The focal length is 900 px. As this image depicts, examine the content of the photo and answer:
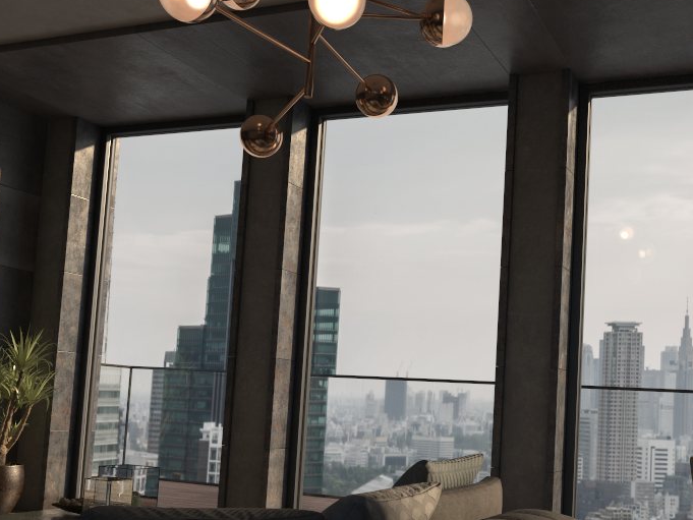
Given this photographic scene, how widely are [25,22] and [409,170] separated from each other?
8.21ft

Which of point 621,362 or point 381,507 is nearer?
point 381,507

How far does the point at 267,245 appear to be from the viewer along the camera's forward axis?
6.22 meters

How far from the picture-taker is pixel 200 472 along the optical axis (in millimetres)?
6480

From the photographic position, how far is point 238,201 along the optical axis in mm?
6718

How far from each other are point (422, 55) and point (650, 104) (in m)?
1.42

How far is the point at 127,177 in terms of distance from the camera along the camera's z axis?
7236 millimetres

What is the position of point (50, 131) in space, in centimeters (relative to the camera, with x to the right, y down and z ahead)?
(-231, -99, 731)

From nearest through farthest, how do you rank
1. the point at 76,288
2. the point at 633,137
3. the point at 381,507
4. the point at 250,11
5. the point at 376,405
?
the point at 381,507 → the point at 250,11 → the point at 633,137 → the point at 376,405 → the point at 76,288

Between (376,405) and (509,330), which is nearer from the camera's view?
(509,330)

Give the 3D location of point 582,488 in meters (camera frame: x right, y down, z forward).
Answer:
(1.42, 1.37, 5.23)

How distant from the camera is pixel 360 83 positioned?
13.3 feet

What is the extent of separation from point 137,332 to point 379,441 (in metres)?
2.18

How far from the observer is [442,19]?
332 cm

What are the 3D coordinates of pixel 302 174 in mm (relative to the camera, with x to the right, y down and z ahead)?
(-301, -591, 6372)

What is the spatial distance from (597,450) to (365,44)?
2.76m

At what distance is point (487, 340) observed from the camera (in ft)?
18.6

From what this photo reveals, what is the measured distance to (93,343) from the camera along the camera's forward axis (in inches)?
281

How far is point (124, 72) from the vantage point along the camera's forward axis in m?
6.12

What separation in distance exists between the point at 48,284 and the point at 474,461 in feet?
15.9

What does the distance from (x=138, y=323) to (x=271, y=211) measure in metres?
1.51

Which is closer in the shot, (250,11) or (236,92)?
(250,11)

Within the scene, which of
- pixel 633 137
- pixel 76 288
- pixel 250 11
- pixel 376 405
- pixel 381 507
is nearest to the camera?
pixel 381 507
